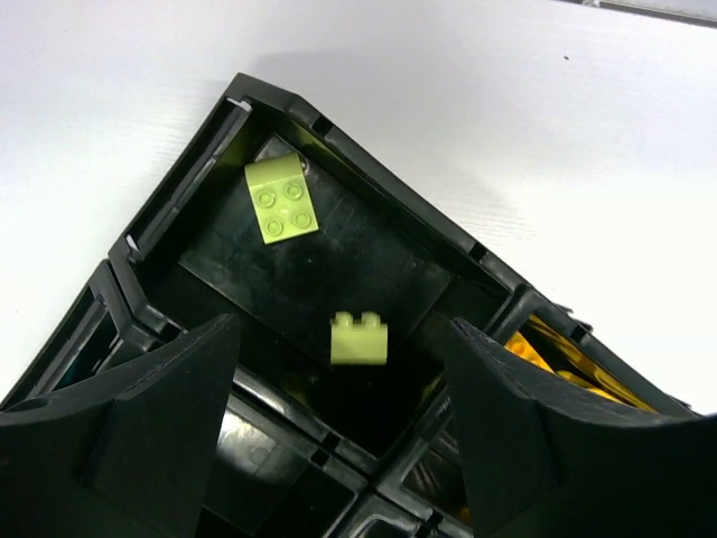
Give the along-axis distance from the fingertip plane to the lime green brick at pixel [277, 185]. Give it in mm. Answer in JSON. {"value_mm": 109}
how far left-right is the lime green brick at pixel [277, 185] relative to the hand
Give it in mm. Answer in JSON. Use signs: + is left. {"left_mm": 37}
